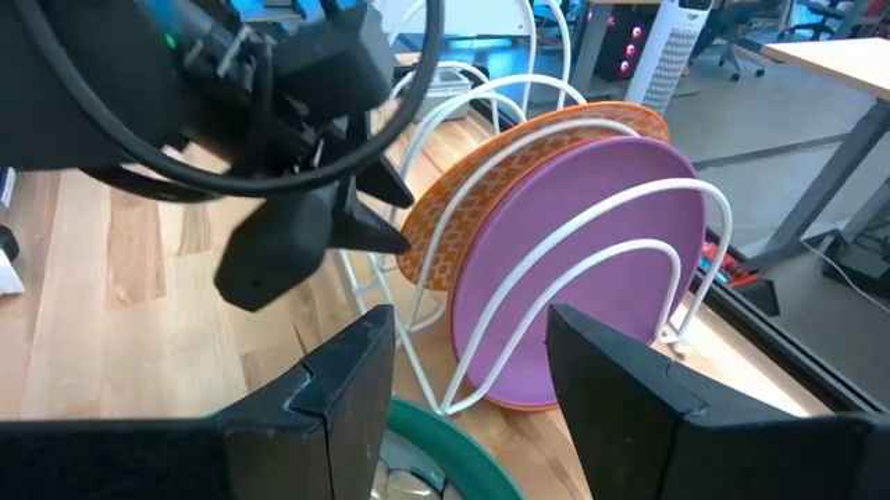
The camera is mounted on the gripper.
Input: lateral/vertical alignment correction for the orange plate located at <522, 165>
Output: Adjust 3.4 cm right and 0.8 cm up.
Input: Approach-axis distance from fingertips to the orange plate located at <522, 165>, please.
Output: I'd say 16.1 cm.
